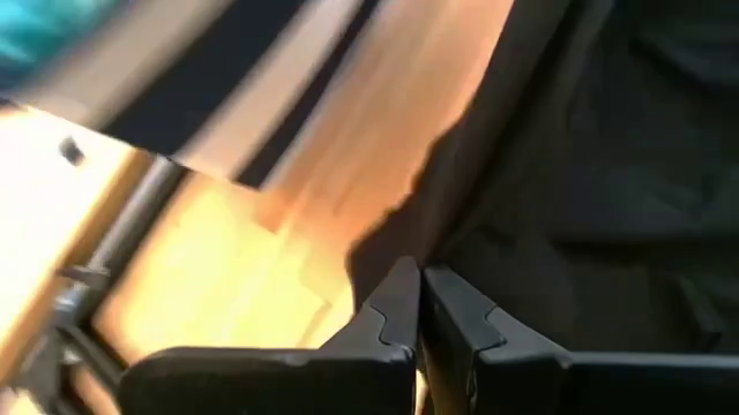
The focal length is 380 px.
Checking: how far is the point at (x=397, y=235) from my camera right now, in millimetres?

approx. 334 millimetres

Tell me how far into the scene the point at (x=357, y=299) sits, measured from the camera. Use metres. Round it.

approx. 0.33 metres

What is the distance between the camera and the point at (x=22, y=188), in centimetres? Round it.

approx. 48 centimetres

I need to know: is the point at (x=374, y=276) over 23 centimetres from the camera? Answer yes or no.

yes

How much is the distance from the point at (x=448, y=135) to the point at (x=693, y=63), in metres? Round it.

approx. 0.20 metres

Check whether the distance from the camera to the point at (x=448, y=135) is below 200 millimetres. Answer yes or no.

no

